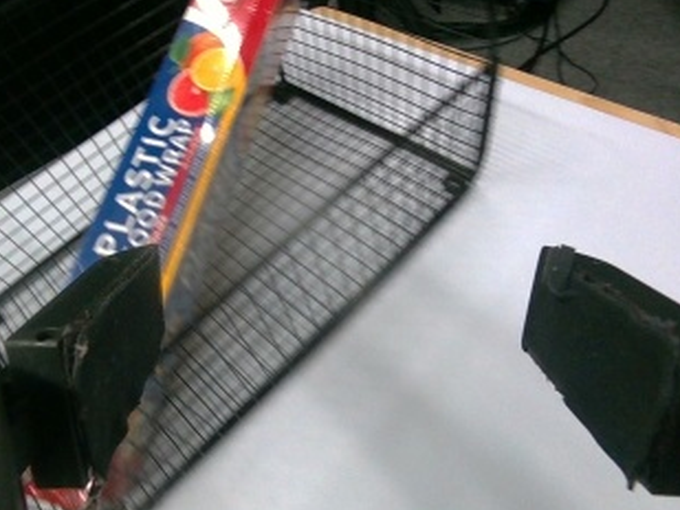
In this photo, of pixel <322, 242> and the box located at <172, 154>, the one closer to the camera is the box located at <172, 154>.
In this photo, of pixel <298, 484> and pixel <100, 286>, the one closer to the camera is pixel <100, 286>.
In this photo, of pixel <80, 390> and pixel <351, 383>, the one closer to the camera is pixel <80, 390>.
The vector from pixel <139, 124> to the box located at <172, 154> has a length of 2.8 cm.
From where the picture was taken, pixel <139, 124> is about 25.1 cm away.
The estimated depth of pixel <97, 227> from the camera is 22.9 cm.
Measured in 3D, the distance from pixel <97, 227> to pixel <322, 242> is 14.8 cm.
